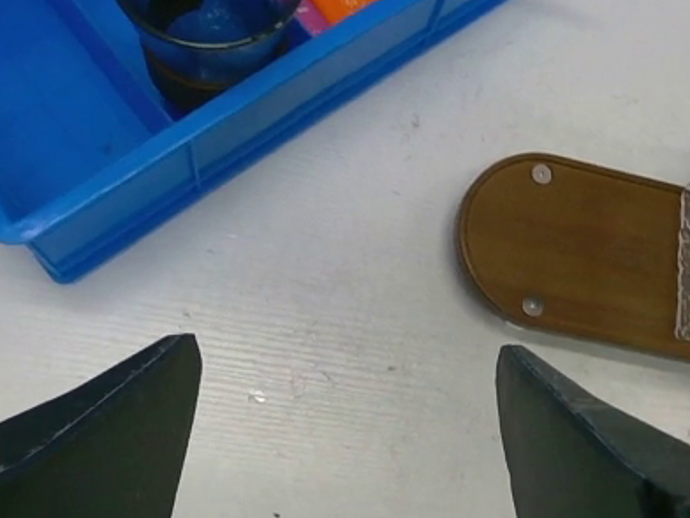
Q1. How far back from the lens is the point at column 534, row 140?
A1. approx. 42.0 centimeters

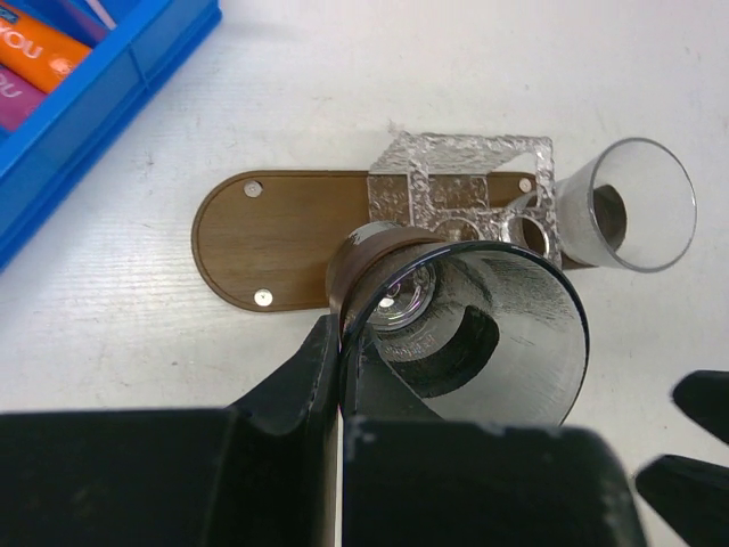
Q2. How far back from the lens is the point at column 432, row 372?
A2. approx. 18.9 centimeters

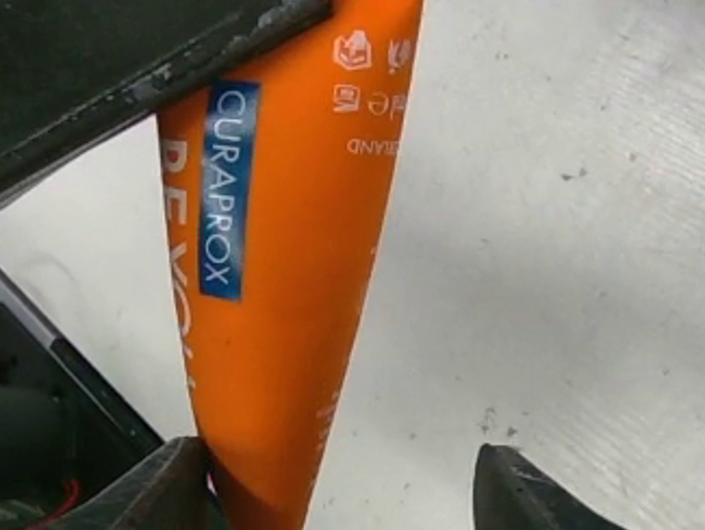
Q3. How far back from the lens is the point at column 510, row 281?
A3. approx. 34.4 centimeters

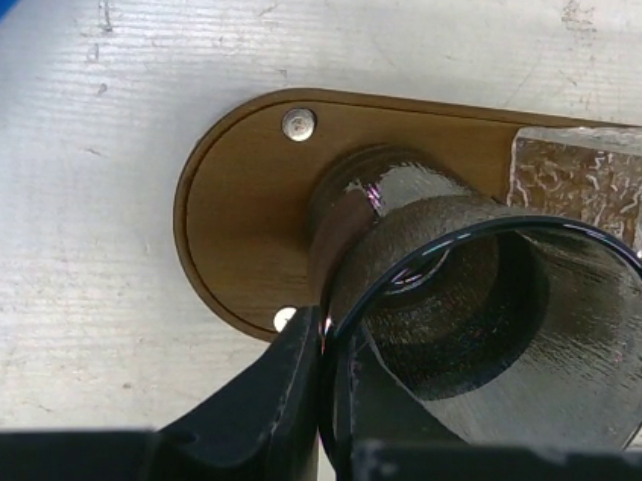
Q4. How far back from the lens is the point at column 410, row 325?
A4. approx. 19.6 centimeters

